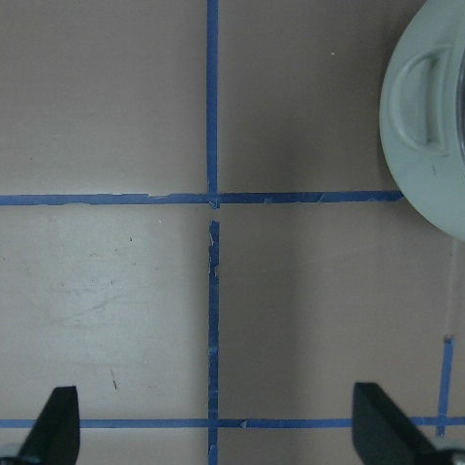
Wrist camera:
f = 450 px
**Homework: given the wrist camera view, must the robot's hand move up or down to point directly at the pot seen at <430, 116>?
[1] down
[2] up**
2

**How far forward until the jaws are level with the pot seen at <430, 116>?
[1] 9.2 inches
[2] 6.4 inches**
2

**I'm aiming for the pot seen at <430, 116>: left or right from here?
[1] right
[2] left**
1

